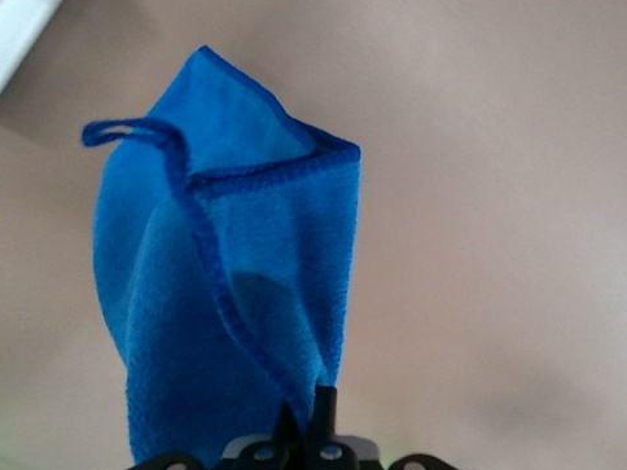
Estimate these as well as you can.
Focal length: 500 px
Q: Depth reading at the towel at 219,291? (Use 'None' if it's out of view.)
A: Roughly 14.2 cm.
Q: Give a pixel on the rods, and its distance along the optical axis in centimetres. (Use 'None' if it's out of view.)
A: None
